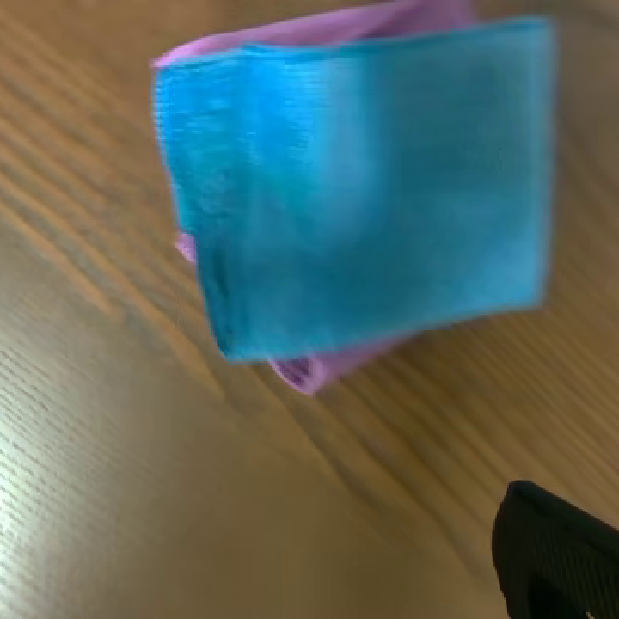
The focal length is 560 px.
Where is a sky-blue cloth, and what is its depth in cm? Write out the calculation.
Position in the image: (358, 153)
Edges: (178, 211), (551, 173)
Size in pixels = √((551 − 178)² + (211 − 173)²) = 375 px
Actual size ≈ 14.8 cm
Distance = focal length × actual size ÷ size in pixels = 560 × 14.8 ÷ 375 = 22.1 cm
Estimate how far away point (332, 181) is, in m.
0.203
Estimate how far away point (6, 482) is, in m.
0.250
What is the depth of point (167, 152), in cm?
20.0
